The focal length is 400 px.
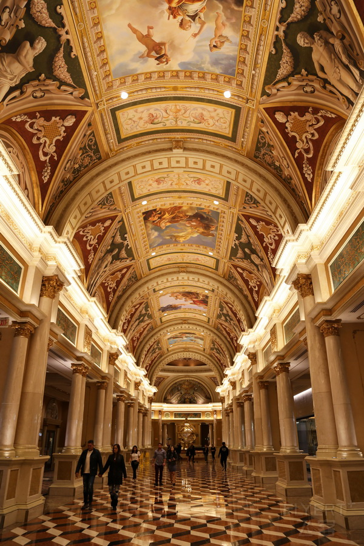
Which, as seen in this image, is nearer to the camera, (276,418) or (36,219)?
(36,219)

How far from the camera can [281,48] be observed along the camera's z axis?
28.0 ft

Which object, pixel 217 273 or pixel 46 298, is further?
pixel 217 273

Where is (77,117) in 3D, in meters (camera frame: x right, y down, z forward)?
(-2.67, -3.95, 10.20)

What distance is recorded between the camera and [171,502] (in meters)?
10.2

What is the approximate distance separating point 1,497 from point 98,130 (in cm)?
894

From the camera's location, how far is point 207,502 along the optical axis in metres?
10.2

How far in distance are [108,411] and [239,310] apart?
8.21 m

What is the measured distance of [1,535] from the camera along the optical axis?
21.9ft

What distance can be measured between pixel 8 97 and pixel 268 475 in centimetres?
1451

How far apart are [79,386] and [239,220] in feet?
27.1

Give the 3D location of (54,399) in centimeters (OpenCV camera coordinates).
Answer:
(-669, 666, 2108)

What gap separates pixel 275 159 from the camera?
11328 millimetres

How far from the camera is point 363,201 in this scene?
7.48m

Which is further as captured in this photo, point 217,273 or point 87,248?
point 217,273

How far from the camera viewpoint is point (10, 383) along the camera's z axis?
8602 mm

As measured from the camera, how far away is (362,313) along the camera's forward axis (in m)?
8.74

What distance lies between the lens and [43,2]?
7.46 metres

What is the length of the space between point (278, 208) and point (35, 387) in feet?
27.3

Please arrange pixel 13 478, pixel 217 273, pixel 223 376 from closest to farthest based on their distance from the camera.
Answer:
pixel 13 478, pixel 217 273, pixel 223 376

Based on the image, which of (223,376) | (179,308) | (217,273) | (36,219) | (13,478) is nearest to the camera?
(13,478)

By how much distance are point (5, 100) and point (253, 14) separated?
5.40m

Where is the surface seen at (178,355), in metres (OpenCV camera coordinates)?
(-0.35, 8.61, 41.94)
